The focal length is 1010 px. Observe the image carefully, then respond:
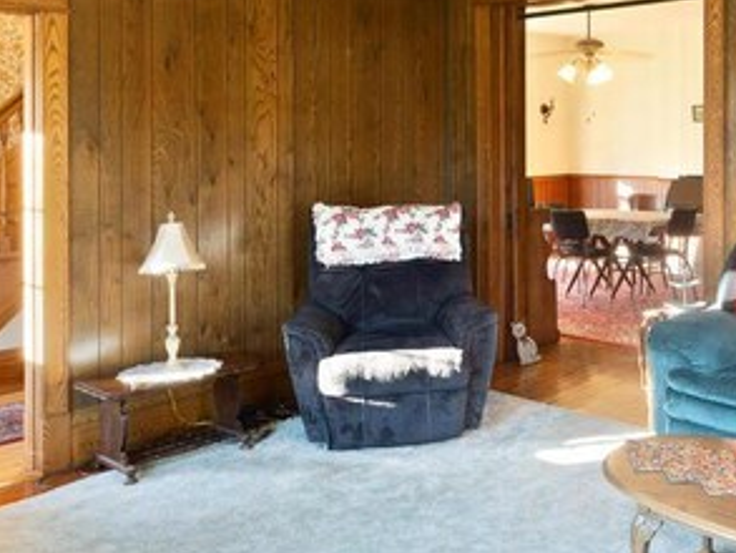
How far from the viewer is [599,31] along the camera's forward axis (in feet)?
36.8

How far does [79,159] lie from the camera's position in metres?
4.72

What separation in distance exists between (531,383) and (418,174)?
1421 mm

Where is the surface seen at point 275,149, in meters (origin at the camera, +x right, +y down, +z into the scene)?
(-0.47, -0.66, 5.44)

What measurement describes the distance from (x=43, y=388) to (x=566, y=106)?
9554mm

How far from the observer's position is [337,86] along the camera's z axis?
568 cm

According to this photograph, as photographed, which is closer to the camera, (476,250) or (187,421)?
(187,421)

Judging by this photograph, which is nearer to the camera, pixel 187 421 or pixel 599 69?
pixel 187 421

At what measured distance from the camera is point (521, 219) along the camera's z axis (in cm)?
637

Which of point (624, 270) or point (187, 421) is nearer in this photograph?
point (187, 421)

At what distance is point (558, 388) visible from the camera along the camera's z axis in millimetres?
5754

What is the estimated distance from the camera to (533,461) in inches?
173

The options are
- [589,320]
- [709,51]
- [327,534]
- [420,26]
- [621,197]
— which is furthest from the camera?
[621,197]

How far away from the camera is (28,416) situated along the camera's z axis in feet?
15.3

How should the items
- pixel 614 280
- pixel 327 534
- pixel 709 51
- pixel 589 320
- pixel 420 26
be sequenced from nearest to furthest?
pixel 327 534, pixel 709 51, pixel 420 26, pixel 589 320, pixel 614 280

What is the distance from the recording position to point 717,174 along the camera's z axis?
15.7 feet

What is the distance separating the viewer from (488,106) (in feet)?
19.9

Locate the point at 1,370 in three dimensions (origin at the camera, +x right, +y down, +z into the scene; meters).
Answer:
(-2.26, 0.60, 6.70)

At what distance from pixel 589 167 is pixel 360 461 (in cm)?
904

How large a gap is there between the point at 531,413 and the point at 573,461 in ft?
2.78

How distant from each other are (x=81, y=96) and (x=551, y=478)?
2647 mm

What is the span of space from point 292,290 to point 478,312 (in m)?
1.13

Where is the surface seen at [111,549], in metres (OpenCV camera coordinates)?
(-0.87, 0.94, 3.61)
